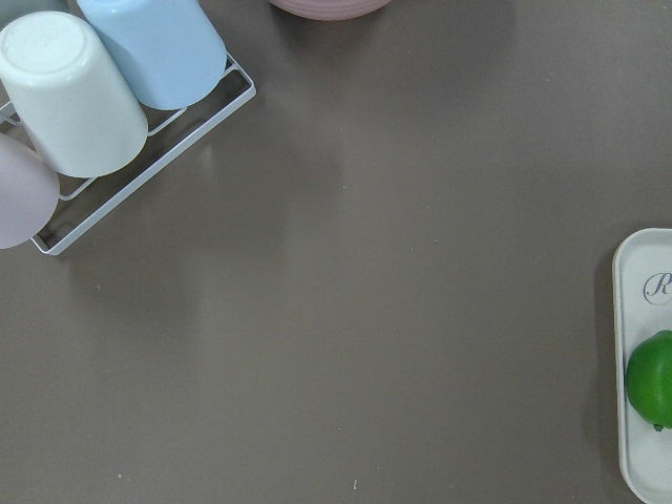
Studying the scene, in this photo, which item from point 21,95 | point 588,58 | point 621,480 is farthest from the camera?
point 588,58

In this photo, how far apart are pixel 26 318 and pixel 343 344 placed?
26.5 centimetres

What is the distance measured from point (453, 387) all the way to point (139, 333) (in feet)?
0.857

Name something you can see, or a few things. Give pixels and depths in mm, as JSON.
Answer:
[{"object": "cup rack", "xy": [158, 181], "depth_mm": 422}]

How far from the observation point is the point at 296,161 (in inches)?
16.68

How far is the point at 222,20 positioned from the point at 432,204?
9.94 inches

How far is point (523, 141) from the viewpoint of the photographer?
425 millimetres

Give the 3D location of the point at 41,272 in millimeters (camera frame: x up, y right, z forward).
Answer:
(-15, -249, 411)

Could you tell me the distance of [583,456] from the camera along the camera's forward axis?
388mm

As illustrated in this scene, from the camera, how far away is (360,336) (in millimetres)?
402

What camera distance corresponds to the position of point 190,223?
0.416 metres

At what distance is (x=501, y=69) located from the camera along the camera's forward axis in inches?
17.11

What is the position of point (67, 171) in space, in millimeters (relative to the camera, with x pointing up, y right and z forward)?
(55, -179, 325)

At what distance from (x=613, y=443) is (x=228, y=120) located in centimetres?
41.8

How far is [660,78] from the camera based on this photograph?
433mm

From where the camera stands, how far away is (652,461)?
0.386m

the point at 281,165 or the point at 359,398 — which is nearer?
the point at 359,398

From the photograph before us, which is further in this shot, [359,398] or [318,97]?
[318,97]
